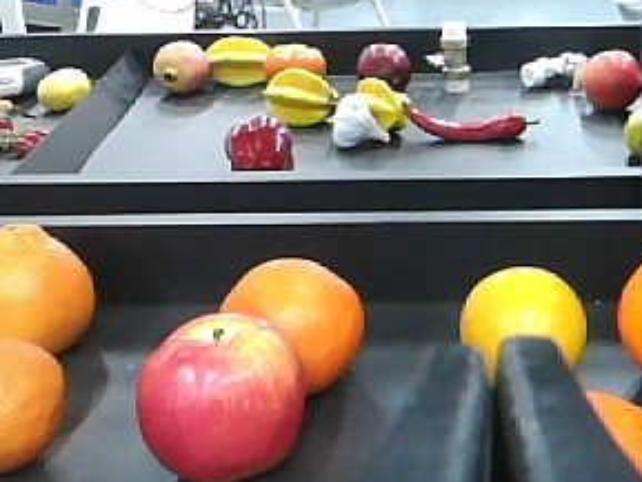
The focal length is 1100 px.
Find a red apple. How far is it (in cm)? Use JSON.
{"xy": [221, 385], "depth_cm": 60.7}
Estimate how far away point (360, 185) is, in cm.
97.3
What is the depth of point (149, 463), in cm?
66.5
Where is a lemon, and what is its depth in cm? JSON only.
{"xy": [523, 298], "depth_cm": 70.2}
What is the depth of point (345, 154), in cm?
129.0
